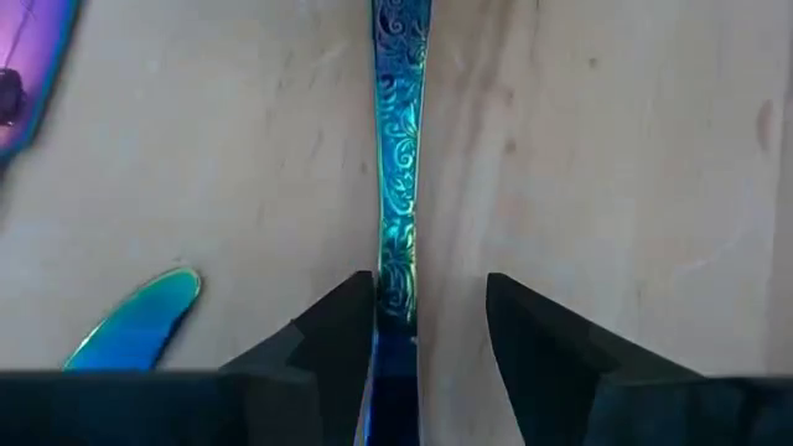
left or right from the gripper to the rainbow utensil @ <122, 346>: left
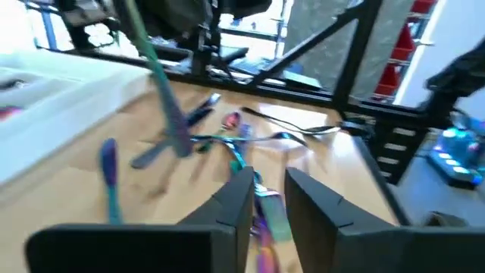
left or right from the gripper to the small spoon @ <231, 120>: left
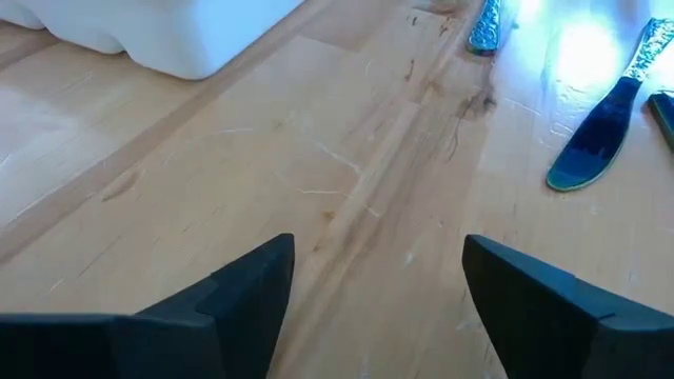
left or right from the gripper to the white tray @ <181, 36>: left
